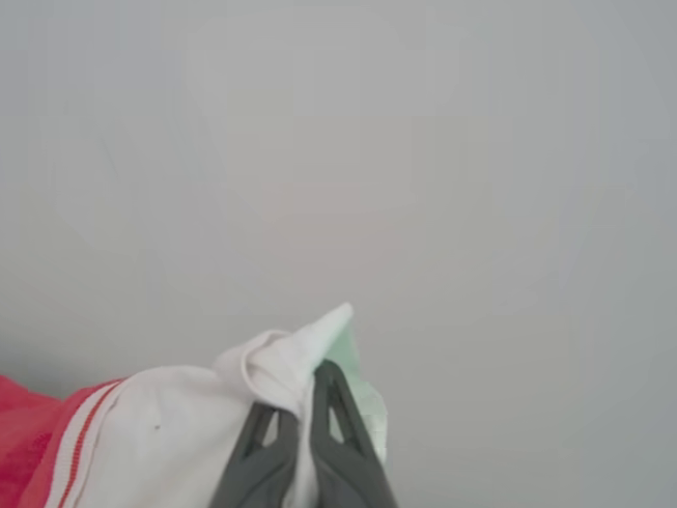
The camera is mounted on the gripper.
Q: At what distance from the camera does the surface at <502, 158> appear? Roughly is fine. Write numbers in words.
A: four hundred twenty-six millimetres
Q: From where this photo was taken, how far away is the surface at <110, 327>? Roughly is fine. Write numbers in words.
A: six hundred one millimetres
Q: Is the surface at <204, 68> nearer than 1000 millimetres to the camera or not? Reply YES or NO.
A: YES
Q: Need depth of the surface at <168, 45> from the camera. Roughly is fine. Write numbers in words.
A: four hundred forty-five millimetres
